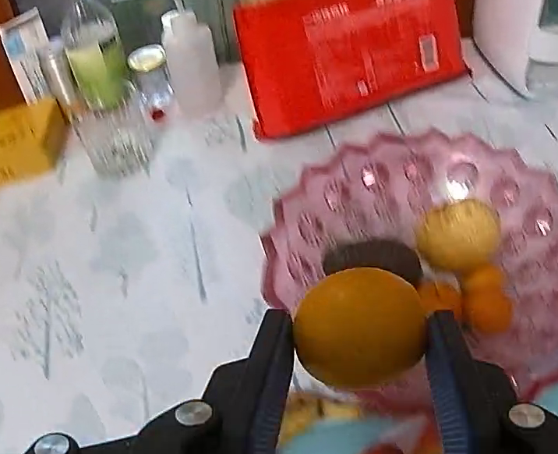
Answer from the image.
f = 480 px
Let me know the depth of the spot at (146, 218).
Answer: About 49.3 centimetres.
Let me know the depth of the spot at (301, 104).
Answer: About 50.8 centimetres.
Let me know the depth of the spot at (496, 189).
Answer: About 41.2 centimetres.
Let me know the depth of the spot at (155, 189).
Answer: About 51.7 centimetres.
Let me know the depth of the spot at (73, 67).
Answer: About 54.0 centimetres.
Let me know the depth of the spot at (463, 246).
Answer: About 35.7 centimetres.
